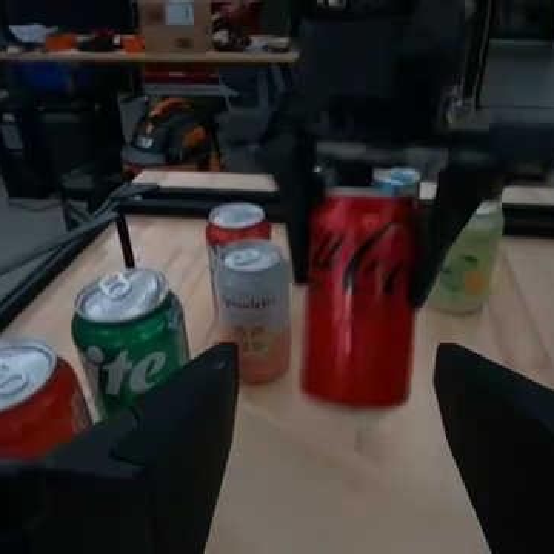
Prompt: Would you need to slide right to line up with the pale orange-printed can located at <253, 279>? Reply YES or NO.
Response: NO

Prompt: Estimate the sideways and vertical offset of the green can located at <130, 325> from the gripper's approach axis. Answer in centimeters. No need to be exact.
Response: 11 centimeters left; 7 centimeters down

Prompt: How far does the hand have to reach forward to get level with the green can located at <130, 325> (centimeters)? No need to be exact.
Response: Approx. 16 centimeters

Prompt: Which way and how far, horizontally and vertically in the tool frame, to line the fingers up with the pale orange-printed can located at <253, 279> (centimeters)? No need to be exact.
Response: 5 centimeters left; 8 centimeters down

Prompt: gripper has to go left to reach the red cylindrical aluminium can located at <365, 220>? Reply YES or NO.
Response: NO

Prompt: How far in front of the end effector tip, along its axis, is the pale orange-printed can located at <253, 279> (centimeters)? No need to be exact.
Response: Approx. 29 centimeters

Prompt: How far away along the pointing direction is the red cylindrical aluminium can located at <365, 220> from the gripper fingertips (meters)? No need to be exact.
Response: Approx. 0.16 meters

